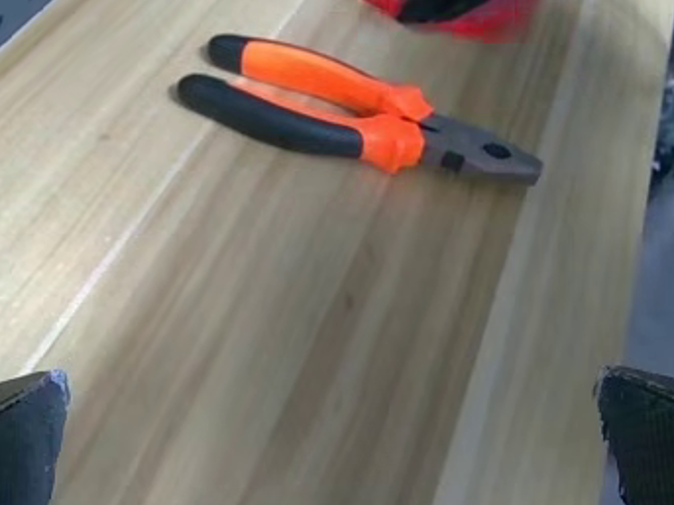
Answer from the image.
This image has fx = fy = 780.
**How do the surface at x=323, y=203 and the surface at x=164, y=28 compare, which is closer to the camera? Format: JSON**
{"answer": "surface at x=323, y=203"}

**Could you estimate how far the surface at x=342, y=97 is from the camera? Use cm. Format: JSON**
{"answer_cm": 35.0}

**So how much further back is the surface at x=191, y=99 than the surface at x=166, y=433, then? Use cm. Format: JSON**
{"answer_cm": 9.3}

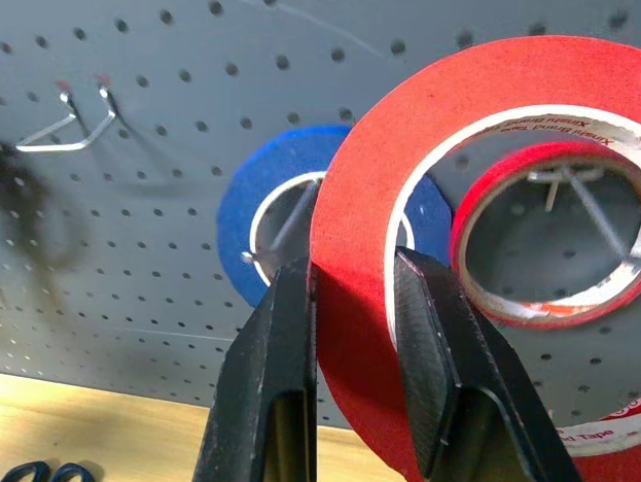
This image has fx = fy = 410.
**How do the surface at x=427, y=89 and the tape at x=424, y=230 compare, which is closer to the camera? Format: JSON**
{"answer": "surface at x=427, y=89"}

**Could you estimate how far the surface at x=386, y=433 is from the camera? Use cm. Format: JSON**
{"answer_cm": 8.8}

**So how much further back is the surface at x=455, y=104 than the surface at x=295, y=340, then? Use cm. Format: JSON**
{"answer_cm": 2.8}

